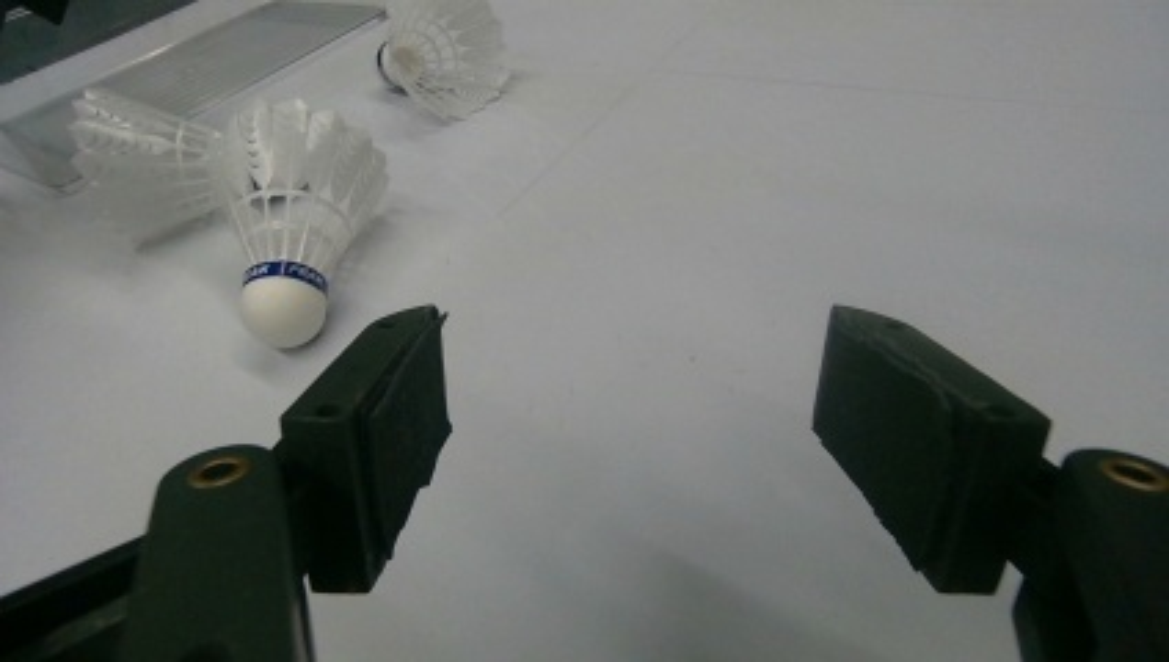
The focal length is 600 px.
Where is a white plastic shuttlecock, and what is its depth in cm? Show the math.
Position in the image: (147, 158)
Endpoints: (120, 227), (162, 110)
Span in the image = √((162 - 120)² + (227 - 110)²) = 124 px
True span ≈ 5.2 cm
Depth = focal length · true span / span in the image = 600 · 5.2 / 124 = 25.2 cm
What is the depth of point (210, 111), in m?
0.36
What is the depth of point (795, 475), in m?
0.14
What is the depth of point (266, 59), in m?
0.41
